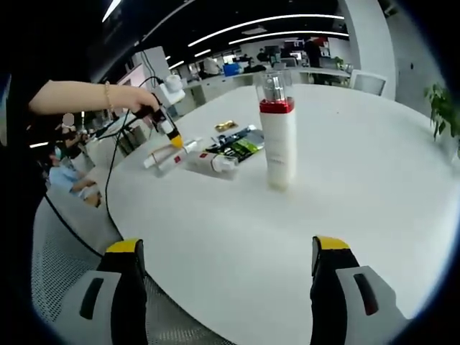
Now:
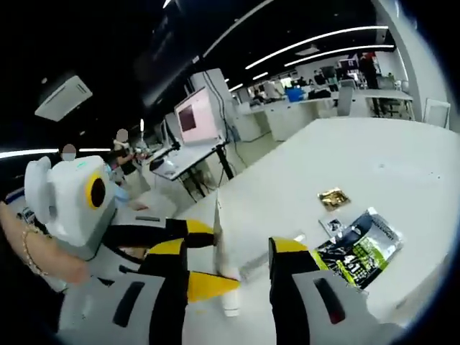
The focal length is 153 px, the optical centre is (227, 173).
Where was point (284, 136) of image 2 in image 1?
hidden
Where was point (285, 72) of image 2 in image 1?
[228, 50]
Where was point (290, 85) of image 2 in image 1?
[231, 61]
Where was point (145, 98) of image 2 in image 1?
[92, 78]
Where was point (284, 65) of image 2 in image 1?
[229, 43]
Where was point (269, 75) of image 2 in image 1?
[211, 52]
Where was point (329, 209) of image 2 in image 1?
[220, 131]
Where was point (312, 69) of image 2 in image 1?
[257, 47]
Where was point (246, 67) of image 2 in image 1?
[188, 45]
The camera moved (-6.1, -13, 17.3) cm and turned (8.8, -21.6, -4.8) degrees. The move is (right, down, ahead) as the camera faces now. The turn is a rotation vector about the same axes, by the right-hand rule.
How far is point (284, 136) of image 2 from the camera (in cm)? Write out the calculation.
Match in image 1: hidden, so can't triangulate
Depth by eye ≈ 266.9 cm
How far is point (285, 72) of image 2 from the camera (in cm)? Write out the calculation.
Match in image 1: (228, 50)
Lens distortion: too large to triangulate
Depth by eye ≈ 447.3 cm
